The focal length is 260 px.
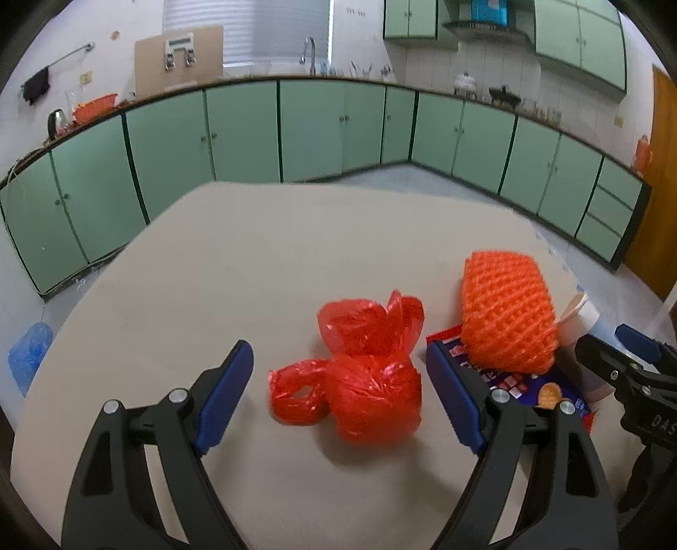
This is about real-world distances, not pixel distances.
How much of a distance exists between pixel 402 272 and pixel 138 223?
146.0 centimetres

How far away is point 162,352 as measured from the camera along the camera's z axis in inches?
5.99

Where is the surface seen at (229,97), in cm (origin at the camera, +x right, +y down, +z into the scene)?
(-59.1, -95.7, 104.4)

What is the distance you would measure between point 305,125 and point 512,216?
58.64 inches

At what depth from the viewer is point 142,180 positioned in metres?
0.977

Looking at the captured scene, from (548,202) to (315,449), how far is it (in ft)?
7.112

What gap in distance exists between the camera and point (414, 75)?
2.220 m

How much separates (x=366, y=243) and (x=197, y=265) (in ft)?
0.563

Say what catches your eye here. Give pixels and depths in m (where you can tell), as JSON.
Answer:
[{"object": "blue bag", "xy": [30, 351]}, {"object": "table", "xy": [212, 275], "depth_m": 0.219}, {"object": "blue chip packet", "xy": [546, 391], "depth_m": 0.118}, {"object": "crumpled red plastic bag", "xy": [364, 372], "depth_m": 0.111}, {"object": "orange foam fruit net", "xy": [508, 313]}]

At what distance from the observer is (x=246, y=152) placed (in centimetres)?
130.9

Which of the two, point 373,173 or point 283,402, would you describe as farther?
point 373,173

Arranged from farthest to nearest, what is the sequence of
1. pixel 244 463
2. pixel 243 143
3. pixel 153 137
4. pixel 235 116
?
pixel 243 143 > pixel 235 116 > pixel 153 137 > pixel 244 463

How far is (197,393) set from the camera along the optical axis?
7.4 centimetres

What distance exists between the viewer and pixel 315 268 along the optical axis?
0.756 feet

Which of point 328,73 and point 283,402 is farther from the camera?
point 328,73

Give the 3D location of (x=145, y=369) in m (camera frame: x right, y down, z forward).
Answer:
(-0.140, 0.066, 0.139)

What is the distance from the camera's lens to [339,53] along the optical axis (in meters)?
1.695

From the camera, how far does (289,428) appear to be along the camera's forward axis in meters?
0.124
